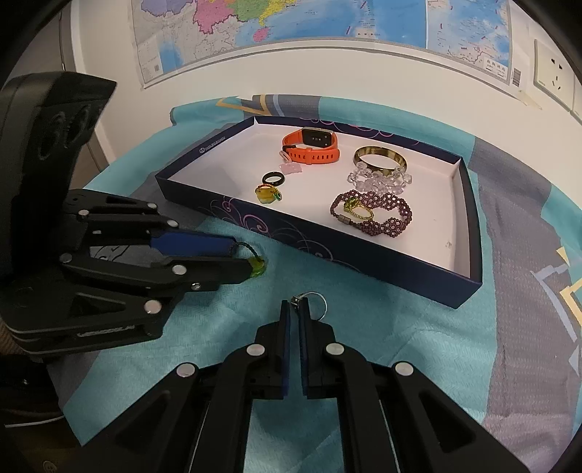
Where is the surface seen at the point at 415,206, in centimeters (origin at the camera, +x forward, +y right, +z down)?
(17.9, 11.3, -4.1)

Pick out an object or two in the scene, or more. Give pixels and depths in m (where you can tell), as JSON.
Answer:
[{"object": "silver ring", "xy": [314, 301]}, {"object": "tray", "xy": [469, 277]}, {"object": "teal cloth", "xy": [382, 328], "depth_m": 0.117}]

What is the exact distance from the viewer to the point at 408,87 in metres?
0.230

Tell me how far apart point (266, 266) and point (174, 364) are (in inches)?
3.57

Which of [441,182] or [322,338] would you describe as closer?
[322,338]

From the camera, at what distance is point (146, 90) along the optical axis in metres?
0.468

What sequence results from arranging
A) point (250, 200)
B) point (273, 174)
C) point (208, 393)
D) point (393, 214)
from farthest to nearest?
1. point (273, 174)
2. point (250, 200)
3. point (393, 214)
4. point (208, 393)

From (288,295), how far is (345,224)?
74 mm

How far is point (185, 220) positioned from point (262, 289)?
4.41 inches

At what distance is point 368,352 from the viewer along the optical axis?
4.30 inches

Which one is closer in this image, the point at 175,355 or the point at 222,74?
the point at 175,355

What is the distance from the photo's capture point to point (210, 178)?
23.4 cm

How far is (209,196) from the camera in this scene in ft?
0.546

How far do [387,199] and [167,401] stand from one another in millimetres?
195

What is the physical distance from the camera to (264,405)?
96 mm

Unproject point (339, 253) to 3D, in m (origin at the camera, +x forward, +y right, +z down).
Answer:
(0.138, 0.030, 0.001)

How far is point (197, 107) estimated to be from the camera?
0.421m

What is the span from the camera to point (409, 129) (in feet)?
0.858
